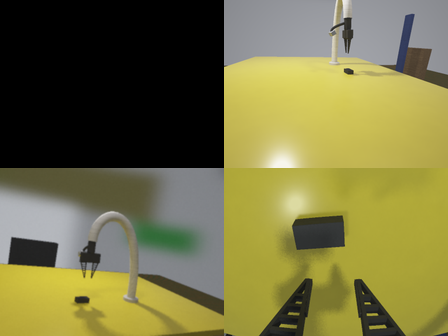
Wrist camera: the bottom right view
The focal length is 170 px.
Depth estimate for point (264, 273), please. No need to be exact. Around 28cm
Not the pixel distance, the real one: how far is point (290, 244) from the block located at (319, 232)? No need to be exact. Around 6cm
From where this photo was taken, how far away is the block located at (319, 232)? No need to be exact. Around 21cm
At what distance from the camera does point (261, 259) appear? No need to be exact. Around 27cm
Depth check: which is nearer the camera, point (347, 174) or point (290, 244)? Point (347, 174)
Does point (225, 190) sit beyond the 8.1cm mark from the camera? Return a boolean. True
For this image, determine the depth of point (341, 264). No need to be exact. Around 27cm
How far into the scene is point (276, 287), counting from the camera? No need to be exact. Around 30cm
